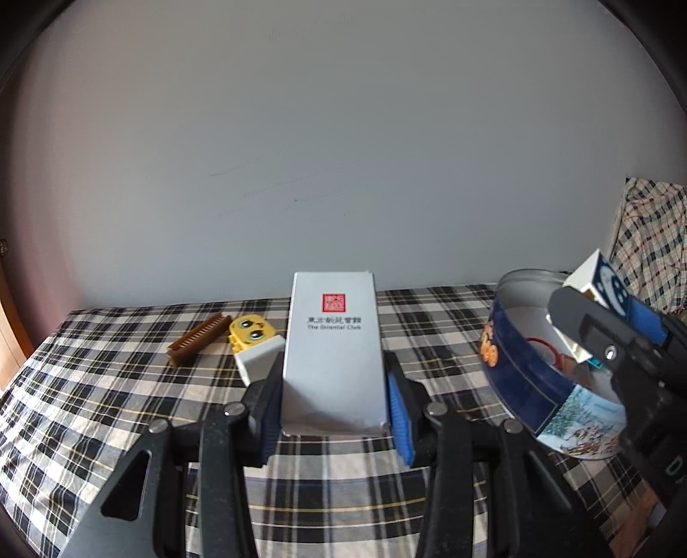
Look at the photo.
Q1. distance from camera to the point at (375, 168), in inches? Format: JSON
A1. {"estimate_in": 12.8}

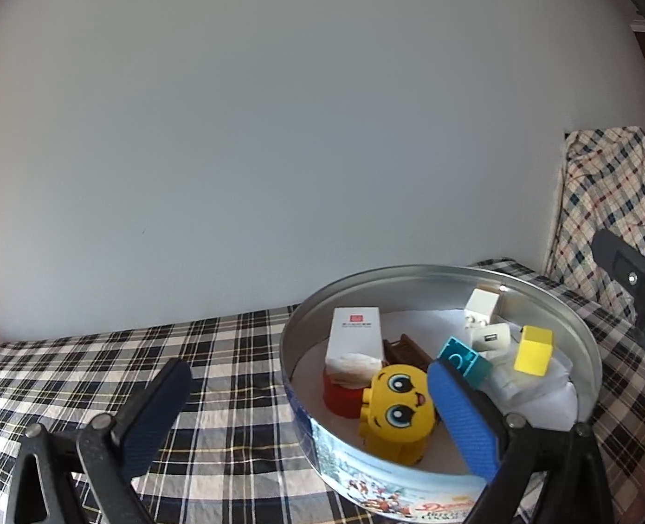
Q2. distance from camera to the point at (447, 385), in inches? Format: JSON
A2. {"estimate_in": 3.5}

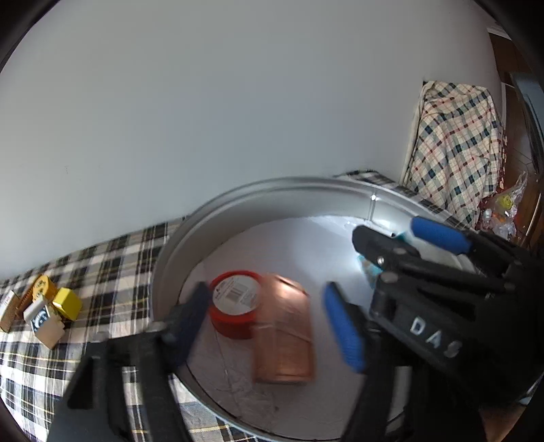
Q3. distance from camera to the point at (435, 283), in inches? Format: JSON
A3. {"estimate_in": 2.6}

